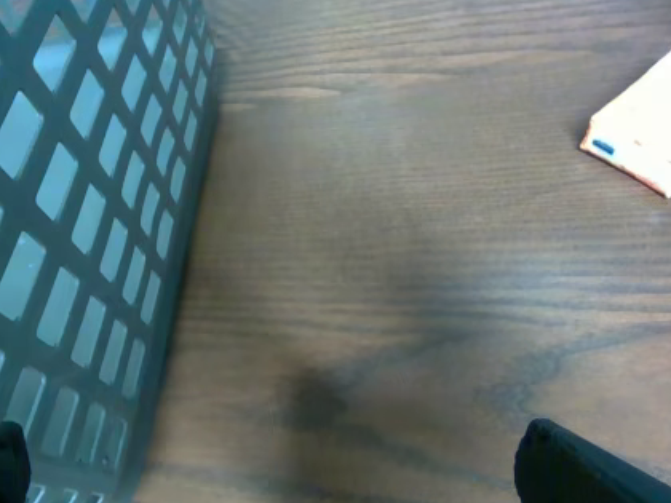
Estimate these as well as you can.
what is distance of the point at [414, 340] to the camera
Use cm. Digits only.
26.3

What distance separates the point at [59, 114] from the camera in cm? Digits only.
15.9

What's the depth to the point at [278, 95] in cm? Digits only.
36.6

